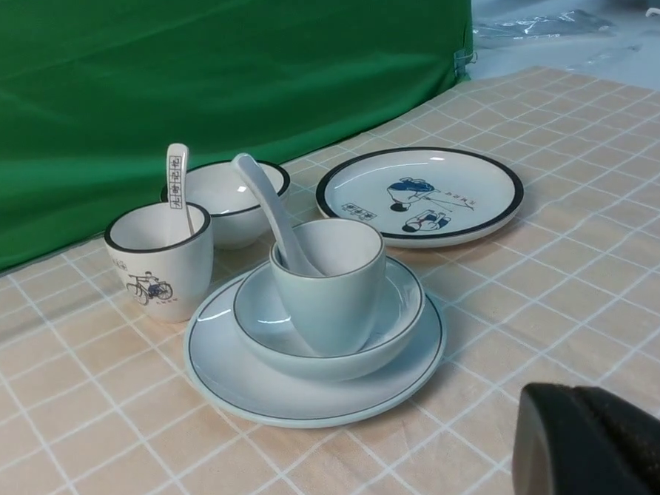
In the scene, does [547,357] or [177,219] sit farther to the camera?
[177,219]

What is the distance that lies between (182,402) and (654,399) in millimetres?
300

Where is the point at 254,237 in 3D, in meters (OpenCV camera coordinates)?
(-0.066, -0.009, 0.583)

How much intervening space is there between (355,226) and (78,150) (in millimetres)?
316

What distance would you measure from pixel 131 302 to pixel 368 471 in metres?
0.257

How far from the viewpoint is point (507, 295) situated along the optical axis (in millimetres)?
518

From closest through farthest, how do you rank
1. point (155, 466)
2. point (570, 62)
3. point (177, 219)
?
point (155, 466) → point (177, 219) → point (570, 62)

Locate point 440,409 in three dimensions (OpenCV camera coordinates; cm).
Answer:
(6.9, 10.2, 42.0)

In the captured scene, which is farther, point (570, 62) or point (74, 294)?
point (570, 62)

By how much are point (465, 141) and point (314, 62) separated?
195 mm

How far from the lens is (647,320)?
484mm

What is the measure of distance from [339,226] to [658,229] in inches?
12.11

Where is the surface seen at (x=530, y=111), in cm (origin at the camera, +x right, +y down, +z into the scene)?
(24.9, -16.9, 83.8)

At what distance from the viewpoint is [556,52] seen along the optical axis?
3.439 ft

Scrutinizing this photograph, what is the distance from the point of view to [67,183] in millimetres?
617

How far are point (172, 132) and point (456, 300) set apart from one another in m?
0.340

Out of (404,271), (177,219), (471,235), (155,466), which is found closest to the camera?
(155,466)

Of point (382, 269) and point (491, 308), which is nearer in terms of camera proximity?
point (382, 269)

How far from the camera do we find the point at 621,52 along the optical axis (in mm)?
1028

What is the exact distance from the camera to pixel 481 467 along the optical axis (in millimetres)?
380

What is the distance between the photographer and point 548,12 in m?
1.262

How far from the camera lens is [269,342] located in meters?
0.438

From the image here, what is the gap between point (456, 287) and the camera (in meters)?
0.532
